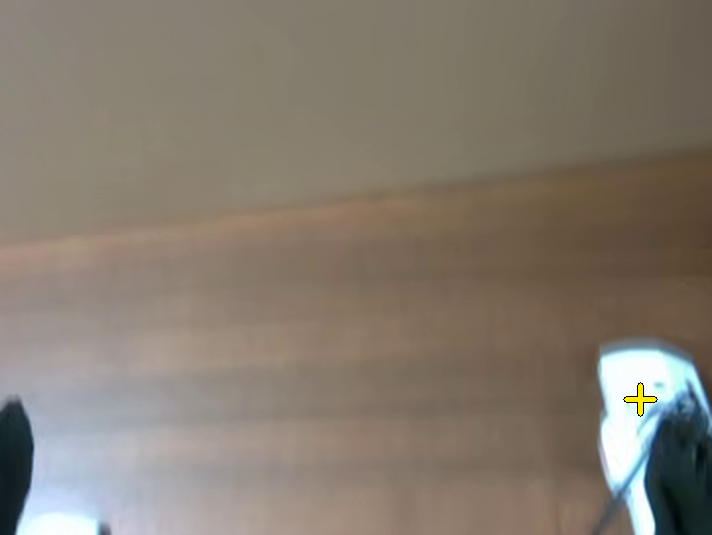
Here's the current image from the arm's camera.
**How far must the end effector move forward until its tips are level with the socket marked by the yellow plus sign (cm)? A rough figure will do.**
28 cm

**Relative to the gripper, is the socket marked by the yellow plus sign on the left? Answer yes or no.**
No

